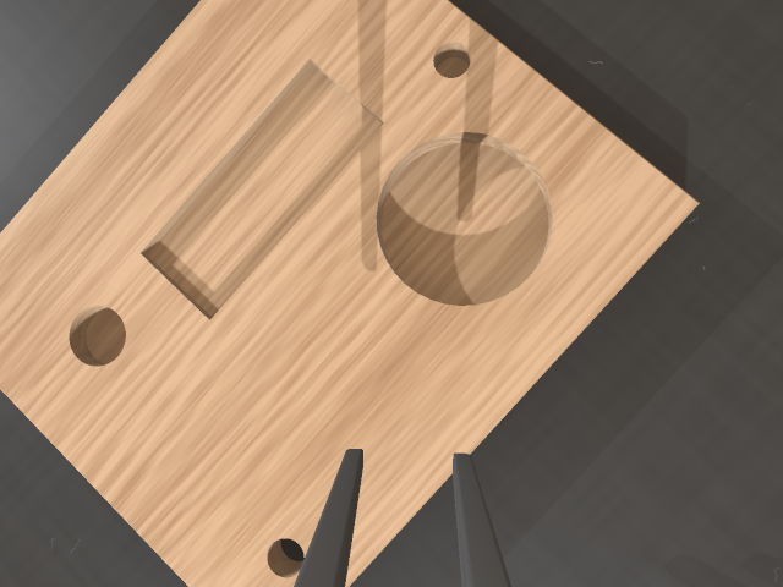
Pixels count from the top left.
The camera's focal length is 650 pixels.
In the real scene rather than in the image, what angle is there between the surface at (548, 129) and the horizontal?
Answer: 0 deg
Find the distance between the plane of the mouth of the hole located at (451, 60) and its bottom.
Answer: 1 cm
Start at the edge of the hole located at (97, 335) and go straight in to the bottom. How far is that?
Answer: 1 cm
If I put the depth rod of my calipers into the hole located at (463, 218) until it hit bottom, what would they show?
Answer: 1 cm
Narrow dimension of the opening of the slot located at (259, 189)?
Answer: 3 cm
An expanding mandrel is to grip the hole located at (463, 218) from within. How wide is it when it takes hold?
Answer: 5 cm
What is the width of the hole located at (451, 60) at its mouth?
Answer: 1 cm
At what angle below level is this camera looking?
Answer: 82 deg
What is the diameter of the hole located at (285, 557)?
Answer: 1 cm
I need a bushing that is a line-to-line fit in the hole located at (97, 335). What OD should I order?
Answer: 2 cm
